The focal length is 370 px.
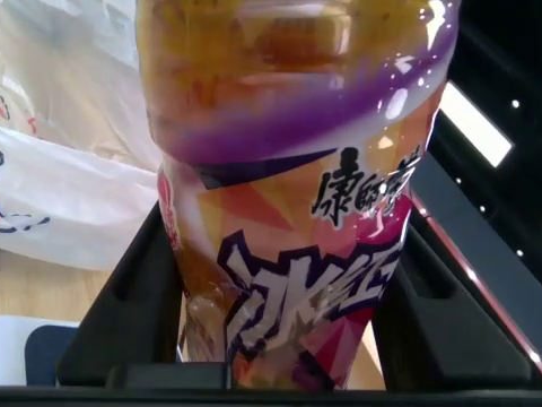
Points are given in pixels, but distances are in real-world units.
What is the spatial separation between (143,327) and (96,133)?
420 millimetres

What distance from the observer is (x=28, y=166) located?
0.172m

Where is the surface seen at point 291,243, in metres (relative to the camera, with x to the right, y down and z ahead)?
(0.004, 0.008, 0.072)

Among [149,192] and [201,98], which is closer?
[201,98]

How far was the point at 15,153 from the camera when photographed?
0.169m

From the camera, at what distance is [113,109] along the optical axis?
0.440 m

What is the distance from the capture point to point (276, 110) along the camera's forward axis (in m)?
0.061

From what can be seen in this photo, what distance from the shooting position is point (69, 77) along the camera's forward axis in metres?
0.422

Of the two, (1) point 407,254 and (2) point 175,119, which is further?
(1) point 407,254

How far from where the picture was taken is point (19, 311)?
201 millimetres

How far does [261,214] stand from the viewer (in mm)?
69

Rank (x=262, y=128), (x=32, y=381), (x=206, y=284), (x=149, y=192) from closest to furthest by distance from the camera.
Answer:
(x=262, y=128) < (x=206, y=284) < (x=32, y=381) < (x=149, y=192)

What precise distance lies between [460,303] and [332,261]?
0.097ft

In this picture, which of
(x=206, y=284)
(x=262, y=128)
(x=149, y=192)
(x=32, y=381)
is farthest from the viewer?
(x=149, y=192)

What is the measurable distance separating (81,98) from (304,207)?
450 mm

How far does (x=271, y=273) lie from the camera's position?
75mm

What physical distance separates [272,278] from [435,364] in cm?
3.3

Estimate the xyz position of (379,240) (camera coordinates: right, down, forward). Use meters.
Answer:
(0.022, 0.007, 0.076)

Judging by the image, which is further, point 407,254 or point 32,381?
point 32,381

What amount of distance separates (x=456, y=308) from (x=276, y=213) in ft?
0.142

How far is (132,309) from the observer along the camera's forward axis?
75 millimetres

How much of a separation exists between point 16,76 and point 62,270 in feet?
0.654

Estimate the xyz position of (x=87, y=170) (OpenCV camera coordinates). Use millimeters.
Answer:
(-94, -17, 182)
